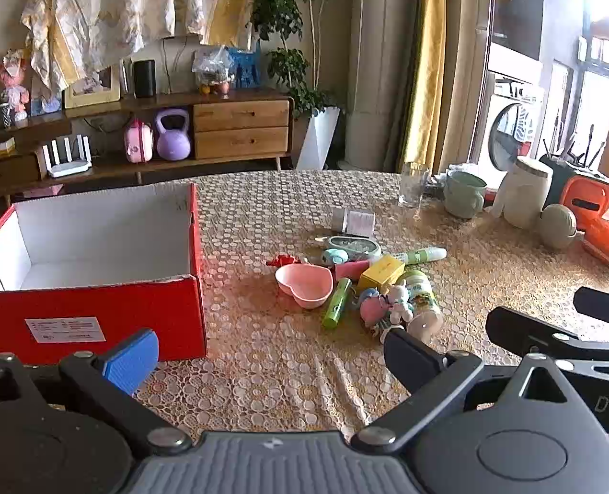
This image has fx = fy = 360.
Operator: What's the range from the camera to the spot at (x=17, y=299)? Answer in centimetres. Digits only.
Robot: 24.2
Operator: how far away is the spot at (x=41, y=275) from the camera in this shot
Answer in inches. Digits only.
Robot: 16.5
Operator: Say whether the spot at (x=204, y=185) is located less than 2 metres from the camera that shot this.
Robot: Yes
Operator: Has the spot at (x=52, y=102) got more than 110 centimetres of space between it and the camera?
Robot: Yes
